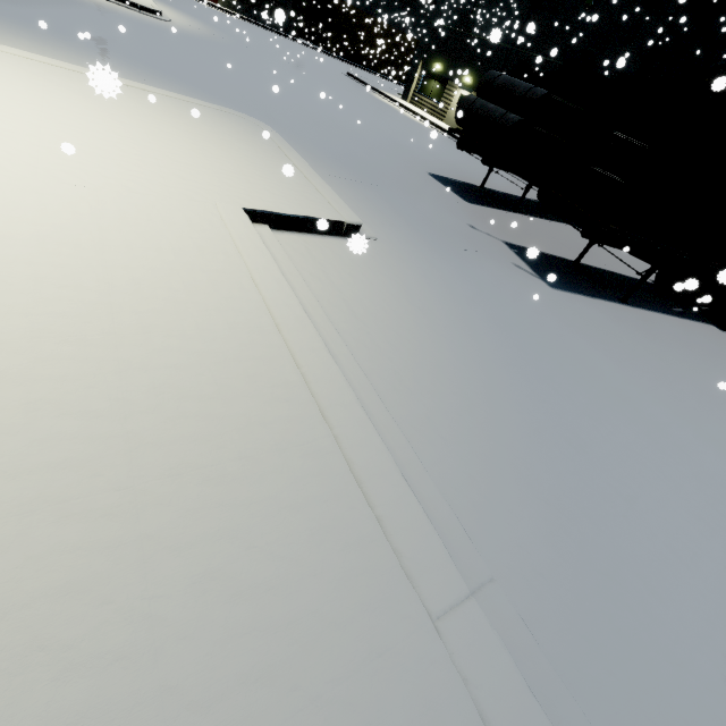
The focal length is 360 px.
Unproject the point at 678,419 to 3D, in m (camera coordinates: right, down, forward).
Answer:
(4.67, 0.83, 5.36)

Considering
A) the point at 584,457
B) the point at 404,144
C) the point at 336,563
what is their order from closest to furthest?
the point at 336,563 < the point at 584,457 < the point at 404,144

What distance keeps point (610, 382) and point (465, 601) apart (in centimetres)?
474

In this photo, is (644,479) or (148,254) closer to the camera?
(148,254)

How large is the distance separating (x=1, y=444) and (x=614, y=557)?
436 cm

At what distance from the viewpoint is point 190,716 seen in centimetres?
143

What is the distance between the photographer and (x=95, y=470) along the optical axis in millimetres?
1952

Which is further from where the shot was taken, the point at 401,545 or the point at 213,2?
the point at 213,2

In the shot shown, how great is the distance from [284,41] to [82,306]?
4593 cm

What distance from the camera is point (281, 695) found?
1.57m

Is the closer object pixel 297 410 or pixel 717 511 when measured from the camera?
pixel 297 410

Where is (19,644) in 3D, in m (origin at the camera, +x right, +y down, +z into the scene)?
(-1.35, 1.11, 1.42)

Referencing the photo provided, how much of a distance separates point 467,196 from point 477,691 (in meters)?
12.6

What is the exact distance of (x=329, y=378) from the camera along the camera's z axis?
304 centimetres

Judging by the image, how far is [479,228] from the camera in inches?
371

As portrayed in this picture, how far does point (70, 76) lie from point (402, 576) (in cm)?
938

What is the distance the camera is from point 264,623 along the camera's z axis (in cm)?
174

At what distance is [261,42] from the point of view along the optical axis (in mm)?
26719

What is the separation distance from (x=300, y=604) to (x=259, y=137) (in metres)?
8.54

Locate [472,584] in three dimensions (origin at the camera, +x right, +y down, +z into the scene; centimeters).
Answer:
(73, 147, 240)

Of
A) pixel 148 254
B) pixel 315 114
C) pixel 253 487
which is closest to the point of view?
pixel 253 487

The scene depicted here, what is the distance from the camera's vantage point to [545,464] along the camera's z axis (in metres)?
3.62

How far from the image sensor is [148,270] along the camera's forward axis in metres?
3.31
